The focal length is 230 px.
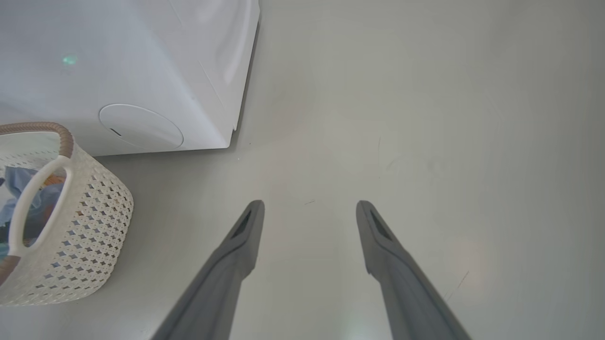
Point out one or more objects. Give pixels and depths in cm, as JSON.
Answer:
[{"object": "basket", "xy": [89, 222], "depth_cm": 27.8}, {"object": "washing machine", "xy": [142, 57], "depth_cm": 22.7}]

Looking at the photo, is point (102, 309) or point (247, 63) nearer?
point (102, 309)

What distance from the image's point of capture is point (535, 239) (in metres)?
0.279

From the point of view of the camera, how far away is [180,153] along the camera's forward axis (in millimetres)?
411

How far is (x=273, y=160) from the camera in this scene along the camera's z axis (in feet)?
1.249

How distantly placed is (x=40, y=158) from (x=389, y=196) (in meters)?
0.519

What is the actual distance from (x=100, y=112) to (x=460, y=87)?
56.2 centimetres

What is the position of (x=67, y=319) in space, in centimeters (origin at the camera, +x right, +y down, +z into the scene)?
(-32.0, 20.7, 30.1)

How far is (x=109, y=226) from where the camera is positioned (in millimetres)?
306

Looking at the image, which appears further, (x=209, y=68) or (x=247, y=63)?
(x=247, y=63)

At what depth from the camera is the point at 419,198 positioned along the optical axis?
32.4 centimetres

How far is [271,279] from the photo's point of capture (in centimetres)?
29.5

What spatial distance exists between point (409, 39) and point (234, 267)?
22.46 inches

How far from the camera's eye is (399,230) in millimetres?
306

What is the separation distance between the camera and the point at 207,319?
59mm

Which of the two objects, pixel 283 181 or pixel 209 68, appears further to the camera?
pixel 283 181

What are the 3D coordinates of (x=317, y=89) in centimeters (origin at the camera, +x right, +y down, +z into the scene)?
(3.1, -15.3, 44.8)

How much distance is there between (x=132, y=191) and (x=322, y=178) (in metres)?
0.316
